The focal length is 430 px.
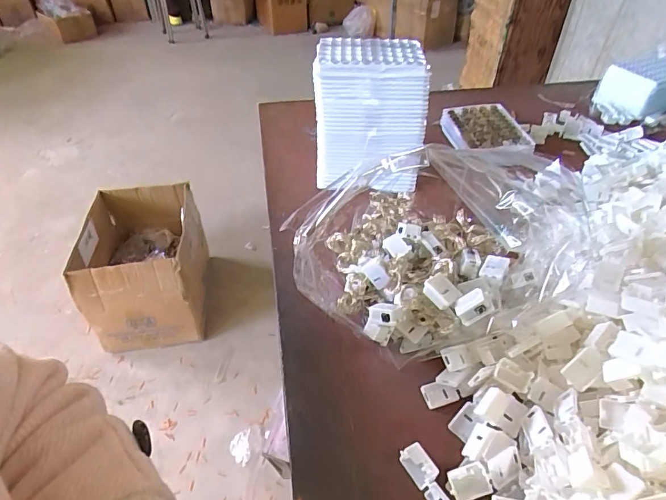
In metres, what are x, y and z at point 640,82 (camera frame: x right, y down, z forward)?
(0.502, -0.274, 0.705)

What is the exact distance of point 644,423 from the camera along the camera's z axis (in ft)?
0.869

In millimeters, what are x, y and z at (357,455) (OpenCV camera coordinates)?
(19, 155, 327)

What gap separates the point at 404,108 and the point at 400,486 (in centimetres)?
38.7

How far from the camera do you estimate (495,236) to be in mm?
410

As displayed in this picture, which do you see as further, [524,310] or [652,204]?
[652,204]

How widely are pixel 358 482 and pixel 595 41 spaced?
1279mm

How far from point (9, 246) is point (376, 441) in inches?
68.97

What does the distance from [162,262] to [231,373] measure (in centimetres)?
35.3

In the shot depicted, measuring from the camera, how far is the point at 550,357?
350mm

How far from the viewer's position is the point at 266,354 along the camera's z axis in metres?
1.198

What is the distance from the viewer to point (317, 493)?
12.31 inches

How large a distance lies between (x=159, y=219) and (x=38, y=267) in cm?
59.7

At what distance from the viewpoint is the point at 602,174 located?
49.7 cm

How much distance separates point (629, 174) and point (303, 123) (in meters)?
0.464

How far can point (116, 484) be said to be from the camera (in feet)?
0.801

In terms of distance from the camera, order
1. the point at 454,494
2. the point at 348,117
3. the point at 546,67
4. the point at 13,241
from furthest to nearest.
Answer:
1. the point at 13,241
2. the point at 546,67
3. the point at 348,117
4. the point at 454,494

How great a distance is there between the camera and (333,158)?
1.802 ft

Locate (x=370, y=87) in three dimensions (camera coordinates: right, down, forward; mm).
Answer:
(43, -184, 488)

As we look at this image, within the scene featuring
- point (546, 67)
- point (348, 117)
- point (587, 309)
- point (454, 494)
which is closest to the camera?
point (454, 494)

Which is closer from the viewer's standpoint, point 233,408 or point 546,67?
point 233,408

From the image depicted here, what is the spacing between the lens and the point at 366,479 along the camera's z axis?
31.8 centimetres

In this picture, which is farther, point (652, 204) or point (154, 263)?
point (154, 263)
